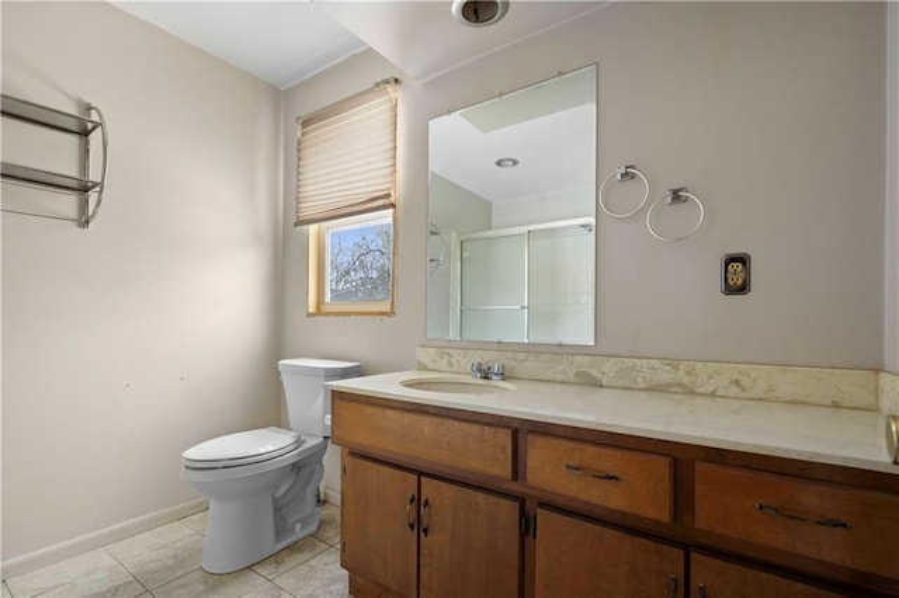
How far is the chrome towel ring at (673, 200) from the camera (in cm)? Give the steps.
Edges: (646, 215), (705, 215)
Real span ≈ 20.3 cm
Apparent span = 705 - 646 = 59 px
Focal length ≈ 410 px
Distance from the camera = focal length × real span / apparent span = 410 × 20.3 / 59 = 141.1 cm
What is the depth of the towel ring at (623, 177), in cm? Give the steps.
Edges: (623, 165), (623, 218)
Real span ≈ 19.5 cm
Apparent span = 218 - 165 = 53 px
Distance from the camera = focal length × real span / apparent span = 410 × 19.5 / 53 = 150.8 cm
